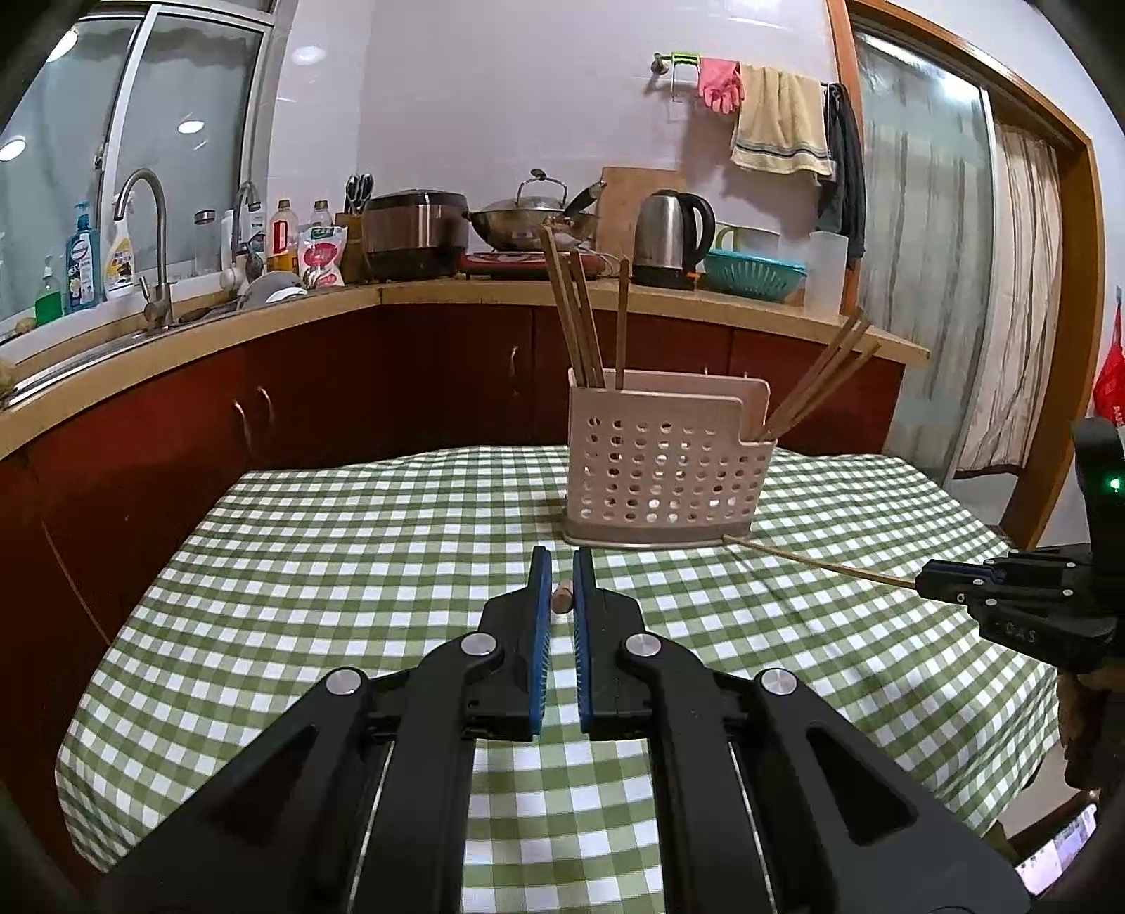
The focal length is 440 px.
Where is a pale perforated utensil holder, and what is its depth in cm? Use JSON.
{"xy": [669, 465], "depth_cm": 34.4}
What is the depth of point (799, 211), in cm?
99.6
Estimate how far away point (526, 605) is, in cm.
9.4
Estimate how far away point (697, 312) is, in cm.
69.4
